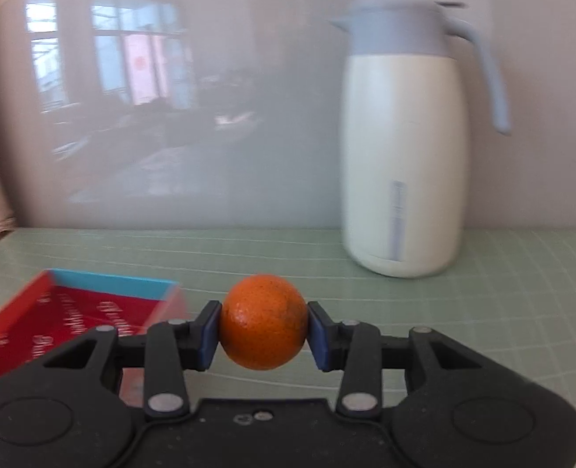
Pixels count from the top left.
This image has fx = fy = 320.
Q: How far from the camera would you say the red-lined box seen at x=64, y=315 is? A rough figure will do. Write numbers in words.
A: Two hundred eighty-six millimetres.
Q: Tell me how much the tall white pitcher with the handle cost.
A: The photo doesn't show what the pitcher cost, so I can't tell.
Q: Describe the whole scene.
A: A black gripper holds a round orange fruit between its two fingers above a greenish-grey tabletop. An open box with a red interior sits on the left, and a tall white pitcher with a grey-blue top and handle stands towards the back on the right. Behind them is a pale, glossy surface with reflections of a bright window.
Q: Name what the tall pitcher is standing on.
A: The greenish-grey tabletop.
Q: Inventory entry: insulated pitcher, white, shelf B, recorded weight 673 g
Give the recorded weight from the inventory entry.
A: 673 g
